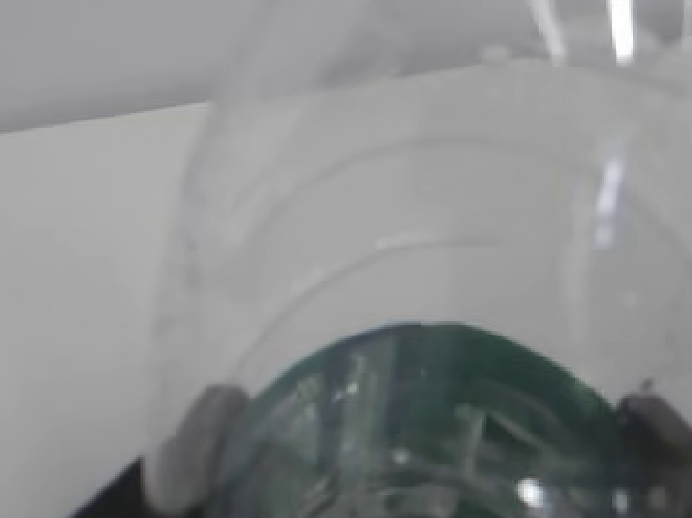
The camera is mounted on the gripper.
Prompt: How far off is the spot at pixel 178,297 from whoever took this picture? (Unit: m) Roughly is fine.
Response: The spot at pixel 178,297 sits about 0.25 m away.

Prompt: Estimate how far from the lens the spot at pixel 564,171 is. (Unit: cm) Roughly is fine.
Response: It's 32 cm away.

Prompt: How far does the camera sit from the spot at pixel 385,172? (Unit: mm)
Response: 308 mm or so.

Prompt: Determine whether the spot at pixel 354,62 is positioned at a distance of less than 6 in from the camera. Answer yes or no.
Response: No.

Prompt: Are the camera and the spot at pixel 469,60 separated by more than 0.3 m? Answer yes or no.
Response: Yes.

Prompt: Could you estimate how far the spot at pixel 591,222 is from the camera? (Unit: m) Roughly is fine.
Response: 0.29 m, roughly.

